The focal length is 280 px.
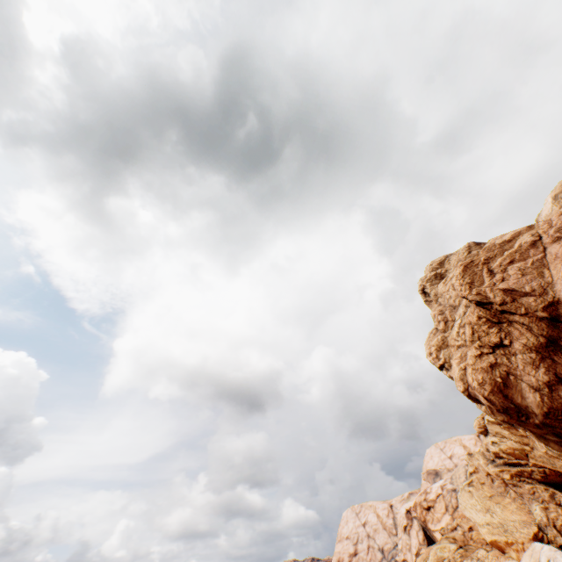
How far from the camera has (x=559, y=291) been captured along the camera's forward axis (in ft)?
50.5

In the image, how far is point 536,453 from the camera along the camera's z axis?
4403 centimetres

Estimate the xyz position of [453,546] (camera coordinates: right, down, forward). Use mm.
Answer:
(36172, 55685, 58906)

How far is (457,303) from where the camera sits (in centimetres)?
2355

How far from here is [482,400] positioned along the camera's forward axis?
19.0 meters

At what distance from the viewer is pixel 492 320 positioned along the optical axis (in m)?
18.6

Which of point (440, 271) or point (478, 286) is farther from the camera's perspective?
point (440, 271)

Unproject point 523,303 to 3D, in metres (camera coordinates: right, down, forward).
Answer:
(14.43, 1.33, 16.70)

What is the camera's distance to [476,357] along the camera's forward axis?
19.0 meters

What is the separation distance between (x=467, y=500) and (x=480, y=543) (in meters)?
8.90

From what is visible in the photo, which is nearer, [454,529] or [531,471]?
[531,471]

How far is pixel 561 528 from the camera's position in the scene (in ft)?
142

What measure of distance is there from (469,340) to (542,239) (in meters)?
7.77

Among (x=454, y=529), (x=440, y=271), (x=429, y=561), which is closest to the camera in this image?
(x=440, y=271)

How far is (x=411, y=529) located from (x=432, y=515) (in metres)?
9.08

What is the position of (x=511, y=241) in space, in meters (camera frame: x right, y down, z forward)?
(15.59, -2.70, 19.00)

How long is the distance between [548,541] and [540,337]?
5582 cm

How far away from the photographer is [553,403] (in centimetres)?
1561

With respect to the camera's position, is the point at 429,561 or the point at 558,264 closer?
the point at 558,264

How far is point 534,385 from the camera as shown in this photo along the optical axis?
16250 mm

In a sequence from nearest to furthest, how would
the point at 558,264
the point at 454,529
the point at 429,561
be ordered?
the point at 558,264 < the point at 429,561 < the point at 454,529

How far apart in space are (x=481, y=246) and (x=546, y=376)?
18.8m

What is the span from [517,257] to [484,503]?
211ft
